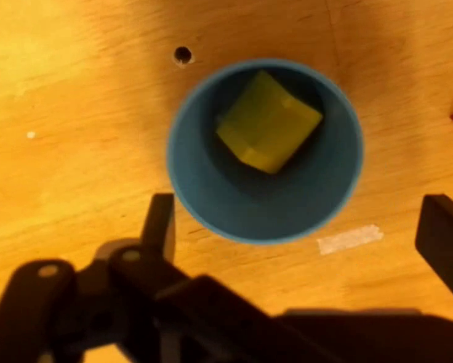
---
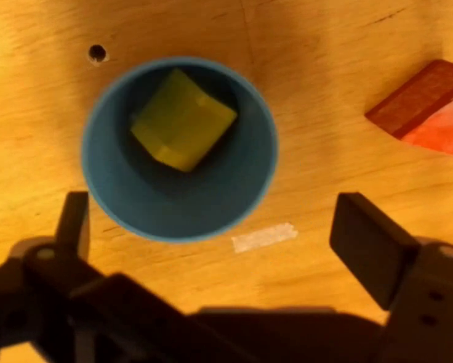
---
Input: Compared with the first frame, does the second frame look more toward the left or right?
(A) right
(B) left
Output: A
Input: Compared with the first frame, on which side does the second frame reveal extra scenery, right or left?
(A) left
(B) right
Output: B
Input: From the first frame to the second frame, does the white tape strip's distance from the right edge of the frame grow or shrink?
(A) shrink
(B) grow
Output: B
